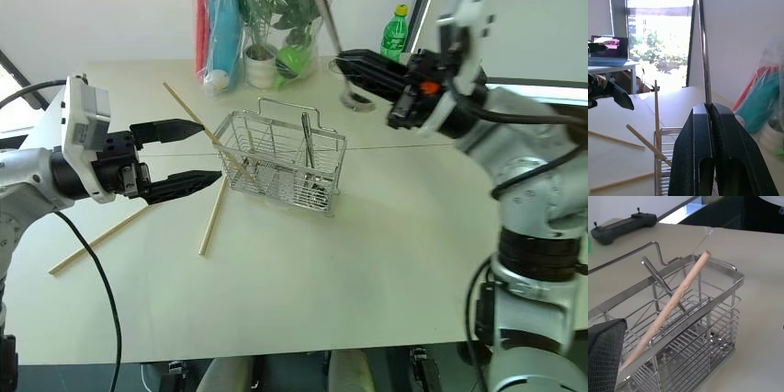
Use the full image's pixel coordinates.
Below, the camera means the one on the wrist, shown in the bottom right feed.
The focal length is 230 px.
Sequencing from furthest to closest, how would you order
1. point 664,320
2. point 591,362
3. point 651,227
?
point 651,227 → point 664,320 → point 591,362

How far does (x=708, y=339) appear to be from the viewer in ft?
0.919

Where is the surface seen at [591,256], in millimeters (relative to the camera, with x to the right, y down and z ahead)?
(-266, -107, 660)

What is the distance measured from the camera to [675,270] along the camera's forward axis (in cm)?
27.9

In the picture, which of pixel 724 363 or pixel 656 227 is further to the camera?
pixel 656 227

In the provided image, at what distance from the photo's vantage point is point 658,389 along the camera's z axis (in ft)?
0.844

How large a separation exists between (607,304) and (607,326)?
0.161m

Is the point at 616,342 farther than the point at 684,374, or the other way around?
the point at 684,374

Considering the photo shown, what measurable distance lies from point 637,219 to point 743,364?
24.31 inches

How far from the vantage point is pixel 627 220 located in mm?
779

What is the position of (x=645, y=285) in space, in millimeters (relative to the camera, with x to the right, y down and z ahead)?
(-45, -10, 256)

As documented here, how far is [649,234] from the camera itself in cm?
76.0

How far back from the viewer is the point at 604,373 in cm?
7.5

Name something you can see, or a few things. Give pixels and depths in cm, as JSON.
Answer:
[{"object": "wooden chopsticks", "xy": [667, 305], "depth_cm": 16.6}]

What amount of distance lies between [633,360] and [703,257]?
0.095 meters

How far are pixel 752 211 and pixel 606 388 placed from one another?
3.020 feet

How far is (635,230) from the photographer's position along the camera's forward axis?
78.5cm

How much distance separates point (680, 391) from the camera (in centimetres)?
28.8
